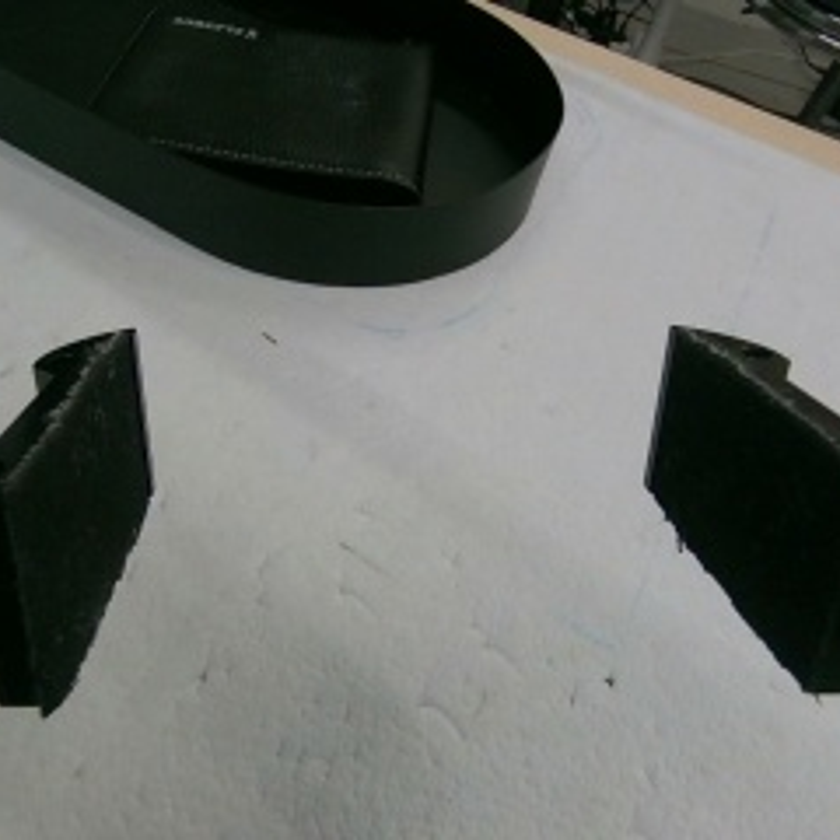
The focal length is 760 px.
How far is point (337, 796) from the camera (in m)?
0.143
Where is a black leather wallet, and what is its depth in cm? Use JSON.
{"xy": [295, 106], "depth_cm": 25.6}
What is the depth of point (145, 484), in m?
0.116
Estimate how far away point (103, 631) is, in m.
0.157
